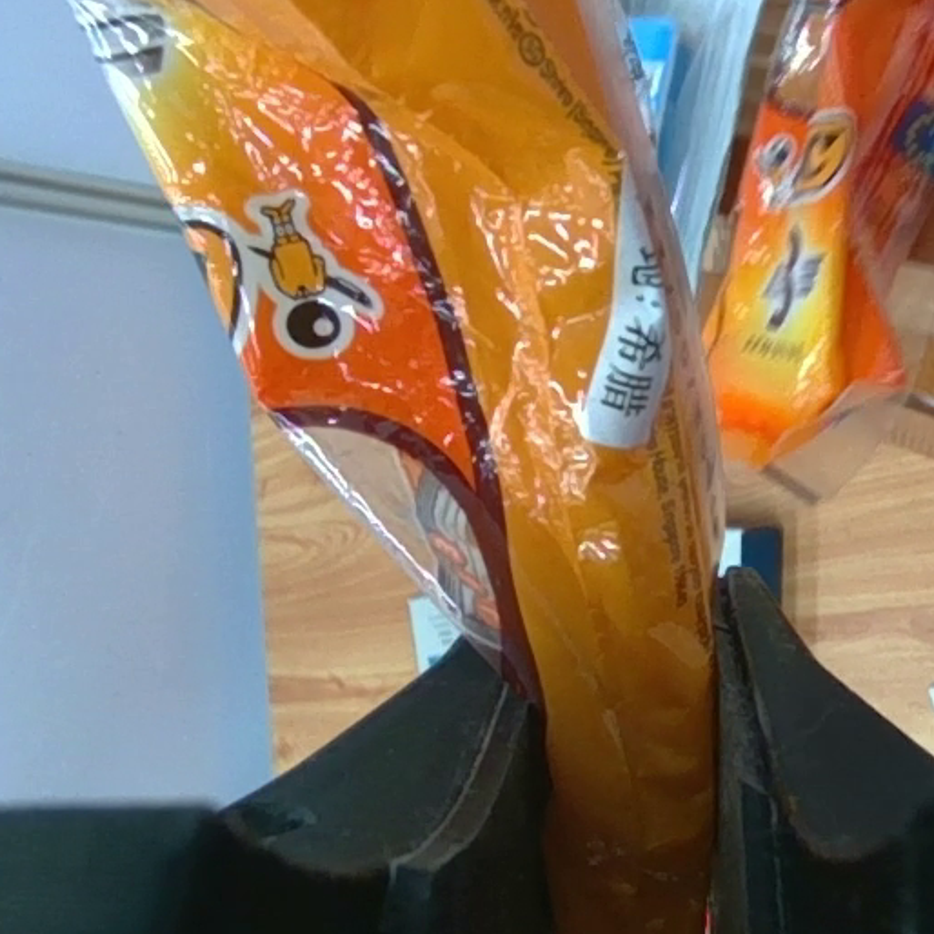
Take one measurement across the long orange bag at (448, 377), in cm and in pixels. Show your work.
True span ≈ 3.6 cm
Edge pixels: (300, 446), (680, 270)
Span in the image = sqrt((680 - 300)^2 + (446 - 270)^2) = 419 px
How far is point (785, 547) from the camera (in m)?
0.627
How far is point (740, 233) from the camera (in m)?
0.230
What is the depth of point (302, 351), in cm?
9.7
